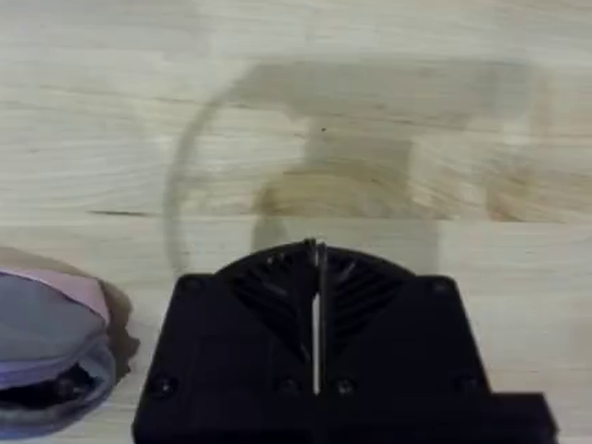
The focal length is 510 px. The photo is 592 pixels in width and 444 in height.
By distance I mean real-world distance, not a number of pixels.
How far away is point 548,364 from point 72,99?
1.061ft

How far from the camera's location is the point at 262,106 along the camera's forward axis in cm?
28.5

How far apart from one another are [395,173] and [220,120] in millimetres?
105

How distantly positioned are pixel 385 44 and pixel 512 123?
0.287 ft

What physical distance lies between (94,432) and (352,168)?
0.220 meters

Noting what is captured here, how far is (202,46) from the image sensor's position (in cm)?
28.0

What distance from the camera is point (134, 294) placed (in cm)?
29.8

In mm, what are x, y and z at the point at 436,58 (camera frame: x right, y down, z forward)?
(81, -94, 284)

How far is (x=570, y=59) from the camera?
11.27 inches

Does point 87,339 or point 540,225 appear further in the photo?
point 540,225

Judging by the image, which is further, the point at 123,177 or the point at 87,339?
the point at 123,177

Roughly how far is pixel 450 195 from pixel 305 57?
0.381 ft

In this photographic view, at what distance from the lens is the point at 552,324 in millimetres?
308

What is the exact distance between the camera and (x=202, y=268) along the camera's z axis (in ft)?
0.975

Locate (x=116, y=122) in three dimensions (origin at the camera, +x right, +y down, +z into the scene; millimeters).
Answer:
(-100, -56, 285)

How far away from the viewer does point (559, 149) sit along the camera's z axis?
29.3cm

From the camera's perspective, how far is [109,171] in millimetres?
288

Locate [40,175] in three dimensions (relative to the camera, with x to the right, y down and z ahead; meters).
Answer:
(-0.143, -0.026, 0.287)

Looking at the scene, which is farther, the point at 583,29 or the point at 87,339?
the point at 583,29

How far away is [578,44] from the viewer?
285 millimetres

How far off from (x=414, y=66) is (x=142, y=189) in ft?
0.558
